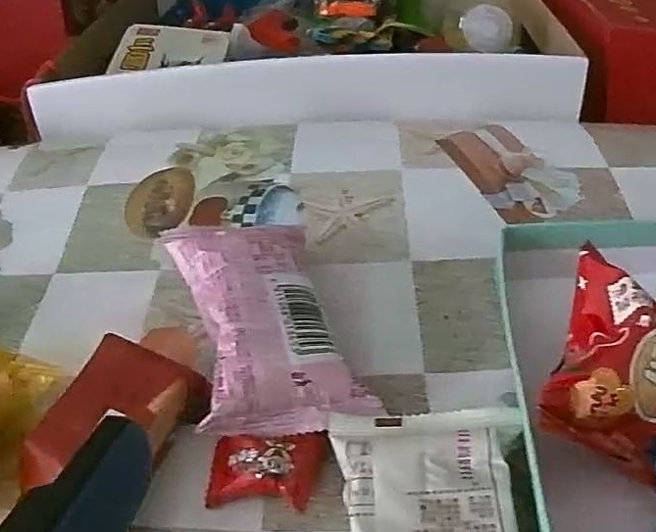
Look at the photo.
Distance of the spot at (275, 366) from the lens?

8.2 inches

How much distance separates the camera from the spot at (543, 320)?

9.7 inches

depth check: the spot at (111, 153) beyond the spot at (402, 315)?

yes

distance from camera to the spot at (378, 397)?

9.0 inches

